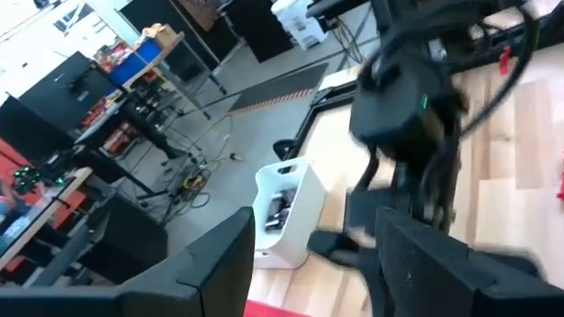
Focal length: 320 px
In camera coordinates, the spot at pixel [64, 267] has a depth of 228.4 cm.
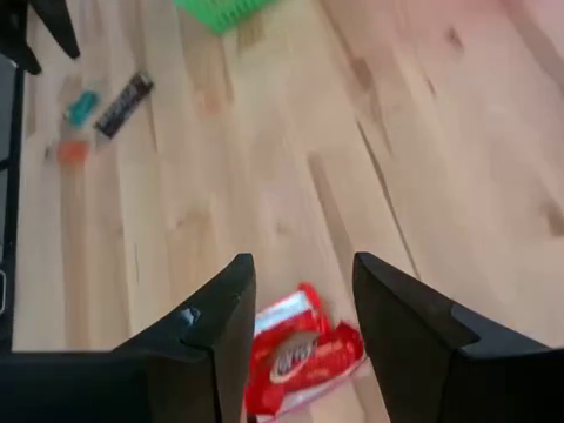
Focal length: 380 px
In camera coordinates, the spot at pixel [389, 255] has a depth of 24.4 cm.
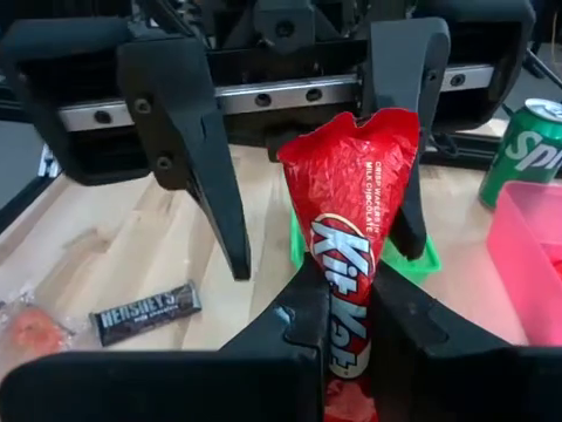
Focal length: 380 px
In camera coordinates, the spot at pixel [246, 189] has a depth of 43.6 cm.
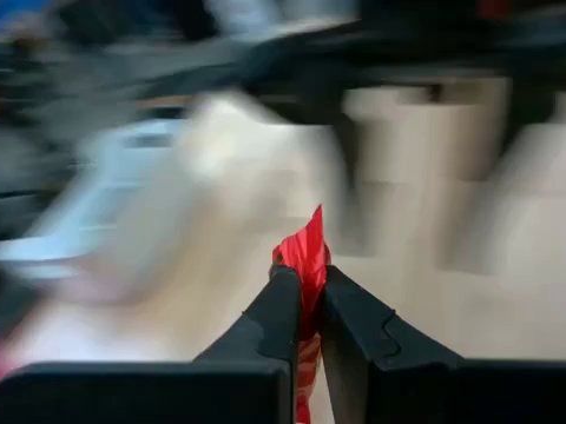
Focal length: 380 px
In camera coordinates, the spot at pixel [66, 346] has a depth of 34.1 cm.
